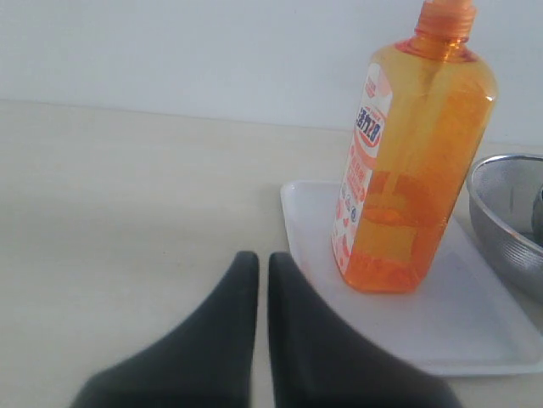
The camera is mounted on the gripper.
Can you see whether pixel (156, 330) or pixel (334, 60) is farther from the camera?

pixel (334, 60)

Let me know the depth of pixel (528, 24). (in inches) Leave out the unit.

23.2

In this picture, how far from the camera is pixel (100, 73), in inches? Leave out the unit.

23.8

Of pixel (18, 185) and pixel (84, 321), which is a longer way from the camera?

pixel (18, 185)

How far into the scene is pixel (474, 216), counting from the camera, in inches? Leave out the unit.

15.9

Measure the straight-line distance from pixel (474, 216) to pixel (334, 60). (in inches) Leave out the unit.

12.2

